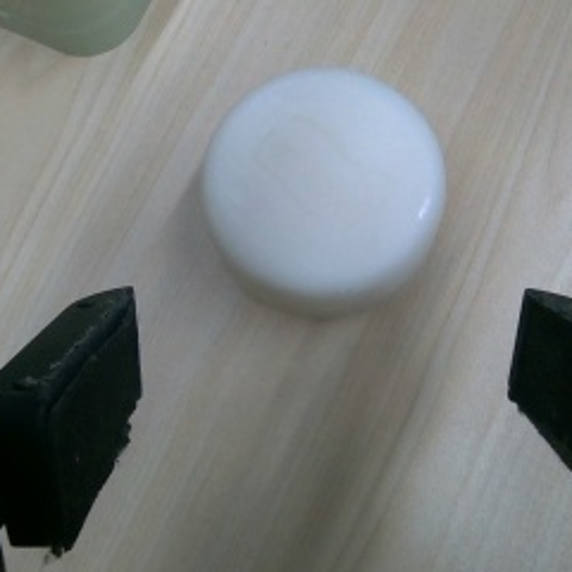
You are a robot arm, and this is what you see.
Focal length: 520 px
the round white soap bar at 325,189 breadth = 0.064 m.
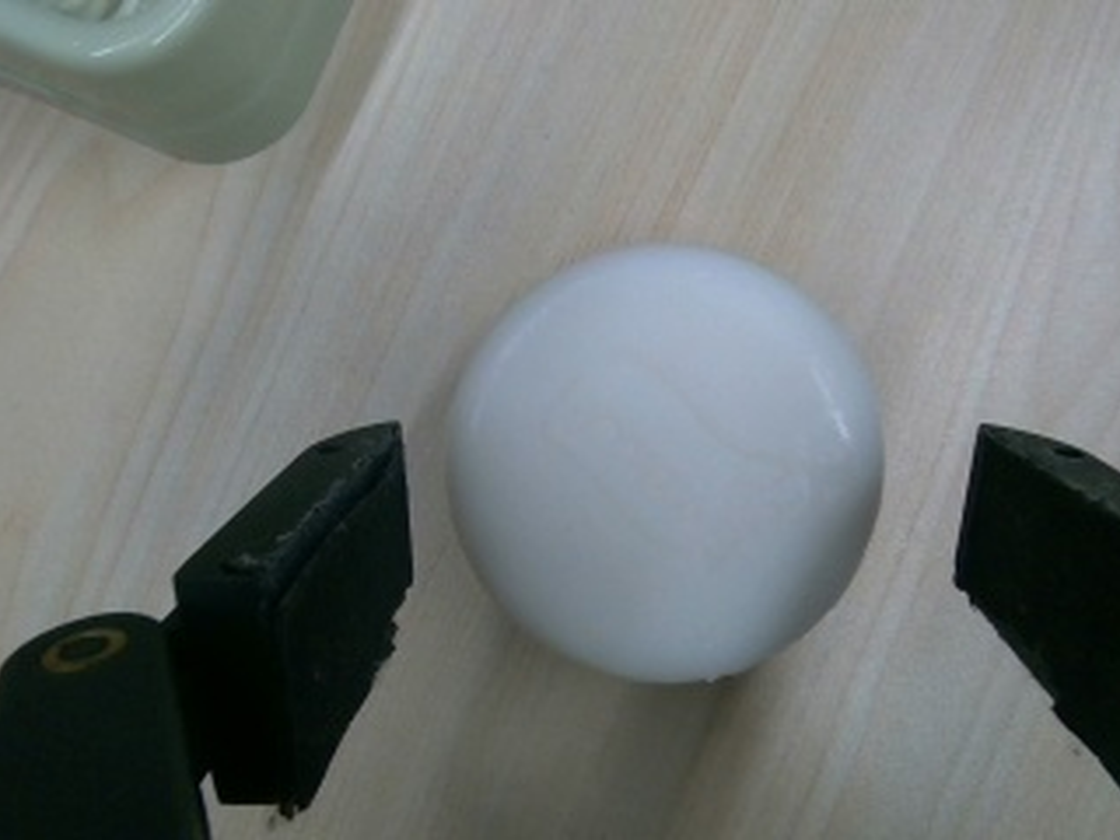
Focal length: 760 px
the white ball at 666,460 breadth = 0.063 m.
